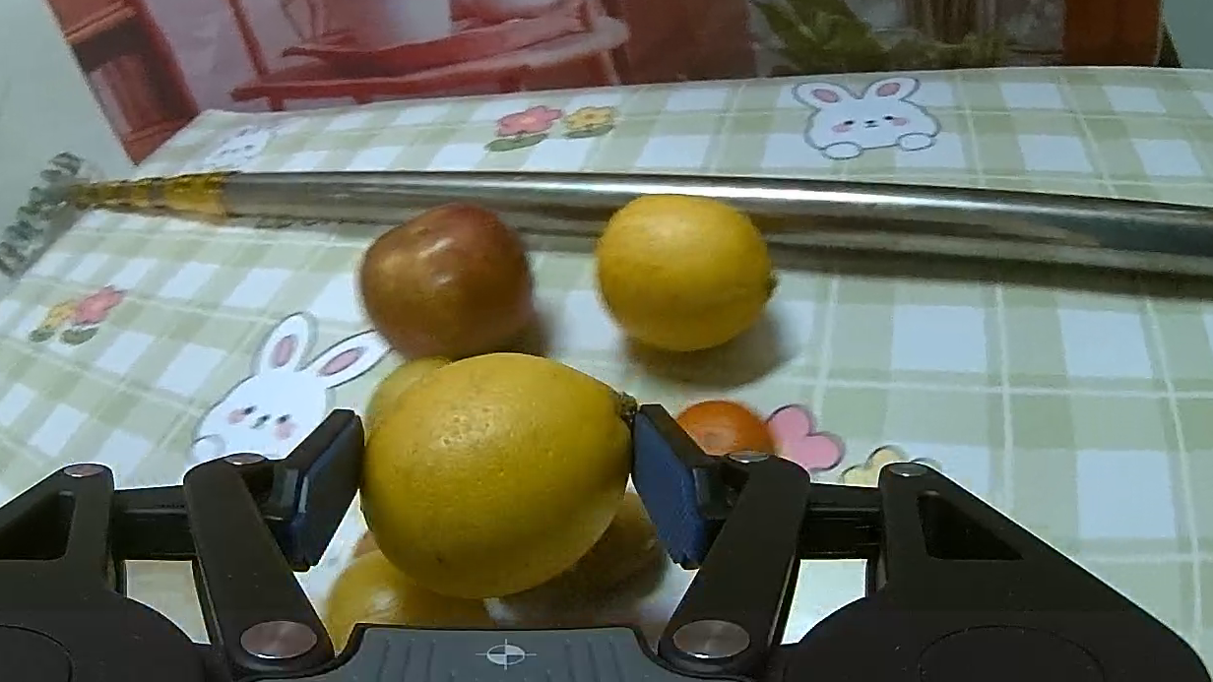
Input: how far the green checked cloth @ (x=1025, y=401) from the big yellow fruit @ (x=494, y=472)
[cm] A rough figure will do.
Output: roughly 18 cm
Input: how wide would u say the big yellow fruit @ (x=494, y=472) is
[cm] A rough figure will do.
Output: About 5 cm.
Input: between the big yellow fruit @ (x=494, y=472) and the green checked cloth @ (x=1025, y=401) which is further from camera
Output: The green checked cloth is farther.
